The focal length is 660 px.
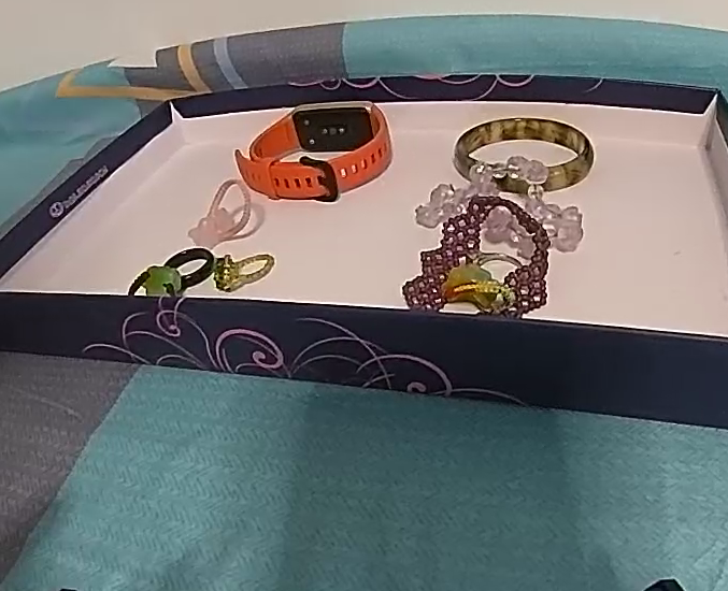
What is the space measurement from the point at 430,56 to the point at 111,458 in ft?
0.95

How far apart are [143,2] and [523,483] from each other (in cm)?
42.6

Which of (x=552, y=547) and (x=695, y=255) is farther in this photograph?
(x=695, y=255)

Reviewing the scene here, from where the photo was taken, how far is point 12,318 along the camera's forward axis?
22.6cm

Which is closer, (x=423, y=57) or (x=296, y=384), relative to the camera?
(x=296, y=384)

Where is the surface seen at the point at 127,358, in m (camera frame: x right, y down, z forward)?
(-0.082, 0.020, 0.218)

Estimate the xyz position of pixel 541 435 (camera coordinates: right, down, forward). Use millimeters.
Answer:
(47, 36, 167)

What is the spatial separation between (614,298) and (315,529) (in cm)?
12.2

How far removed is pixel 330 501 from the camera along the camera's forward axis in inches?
6.34

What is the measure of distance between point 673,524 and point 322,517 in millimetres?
87

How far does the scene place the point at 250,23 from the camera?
1.363ft

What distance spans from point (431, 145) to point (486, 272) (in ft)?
0.41

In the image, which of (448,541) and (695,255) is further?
(695,255)

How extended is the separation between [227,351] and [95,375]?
0.192ft

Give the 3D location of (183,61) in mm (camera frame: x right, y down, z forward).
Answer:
(-123, -165, 426)

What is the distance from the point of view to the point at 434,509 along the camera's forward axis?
0.503 ft

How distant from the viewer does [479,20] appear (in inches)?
14.22

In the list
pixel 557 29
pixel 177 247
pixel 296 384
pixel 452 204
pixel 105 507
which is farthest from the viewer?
pixel 557 29

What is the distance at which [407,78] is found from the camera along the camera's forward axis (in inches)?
12.65

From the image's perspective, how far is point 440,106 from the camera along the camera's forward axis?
12.57 inches

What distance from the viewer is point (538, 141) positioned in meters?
0.31

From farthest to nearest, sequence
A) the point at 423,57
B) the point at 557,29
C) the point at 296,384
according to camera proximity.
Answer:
the point at 423,57, the point at 557,29, the point at 296,384

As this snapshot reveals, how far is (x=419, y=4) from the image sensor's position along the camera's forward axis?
1.235 feet
